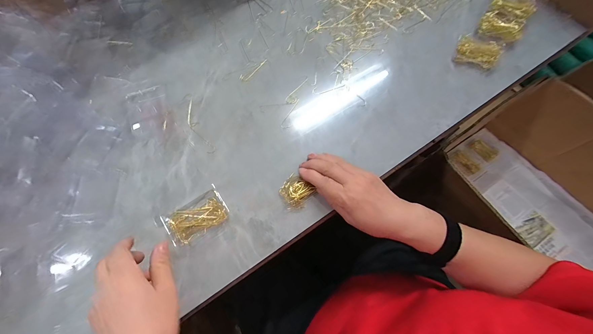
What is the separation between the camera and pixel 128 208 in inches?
13.78

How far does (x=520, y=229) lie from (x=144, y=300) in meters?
0.830

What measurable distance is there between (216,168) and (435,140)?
342mm

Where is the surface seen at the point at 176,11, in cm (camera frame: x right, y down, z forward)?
(-23.2, -30.0, 48.8)

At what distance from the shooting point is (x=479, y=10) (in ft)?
1.610

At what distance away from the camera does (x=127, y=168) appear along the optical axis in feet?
1.220

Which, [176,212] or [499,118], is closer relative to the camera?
[176,212]

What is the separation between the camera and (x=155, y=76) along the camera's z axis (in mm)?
434

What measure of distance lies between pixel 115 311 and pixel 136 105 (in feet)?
0.993

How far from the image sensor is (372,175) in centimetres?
33.5

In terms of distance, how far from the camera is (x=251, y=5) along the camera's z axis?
1.632 feet

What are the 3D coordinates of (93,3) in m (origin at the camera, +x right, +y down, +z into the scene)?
(-0.394, -0.317, 0.488)

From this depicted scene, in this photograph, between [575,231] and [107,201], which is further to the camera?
[575,231]

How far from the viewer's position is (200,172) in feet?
1.205

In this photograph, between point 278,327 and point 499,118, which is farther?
point 499,118

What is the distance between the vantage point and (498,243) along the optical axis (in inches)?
12.94

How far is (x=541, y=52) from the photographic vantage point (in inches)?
19.10

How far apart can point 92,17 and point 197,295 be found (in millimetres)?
539

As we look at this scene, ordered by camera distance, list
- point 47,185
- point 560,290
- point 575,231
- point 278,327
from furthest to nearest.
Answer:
point 575,231
point 278,327
point 47,185
point 560,290

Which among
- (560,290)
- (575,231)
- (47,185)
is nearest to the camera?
(560,290)

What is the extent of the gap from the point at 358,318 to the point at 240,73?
41.3 cm

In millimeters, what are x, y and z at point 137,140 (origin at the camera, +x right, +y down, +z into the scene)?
(-244, -41, 386)
